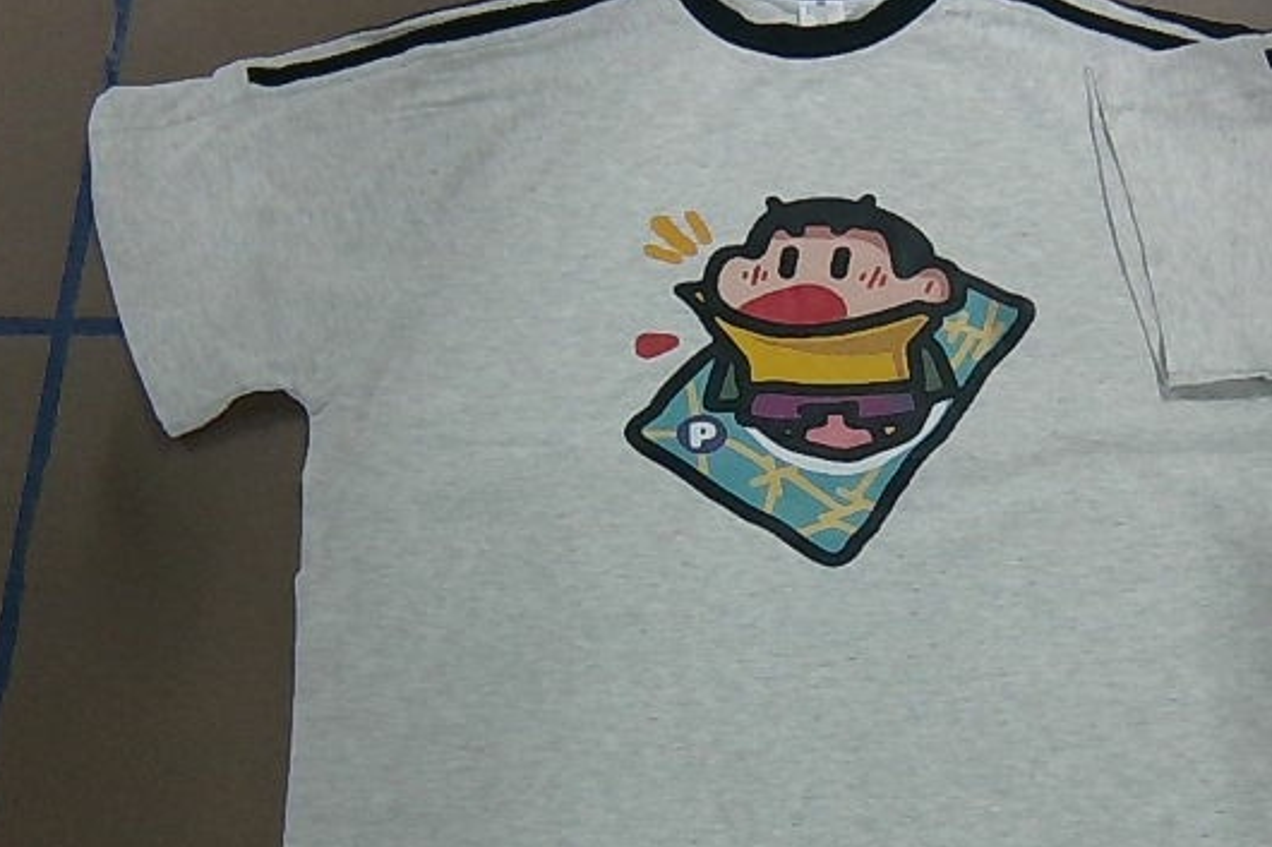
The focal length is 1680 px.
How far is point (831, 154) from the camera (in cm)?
93.5
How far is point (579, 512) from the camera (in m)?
0.86
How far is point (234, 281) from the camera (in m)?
0.90
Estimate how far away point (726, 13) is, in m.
0.97
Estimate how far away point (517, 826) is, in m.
0.80
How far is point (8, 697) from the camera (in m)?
0.82
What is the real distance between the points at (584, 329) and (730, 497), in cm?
12.7
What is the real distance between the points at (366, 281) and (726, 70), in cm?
23.2
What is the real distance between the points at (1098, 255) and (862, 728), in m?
0.29
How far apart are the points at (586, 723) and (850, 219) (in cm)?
31.1
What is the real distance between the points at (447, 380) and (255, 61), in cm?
22.8
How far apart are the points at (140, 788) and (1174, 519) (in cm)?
52.6
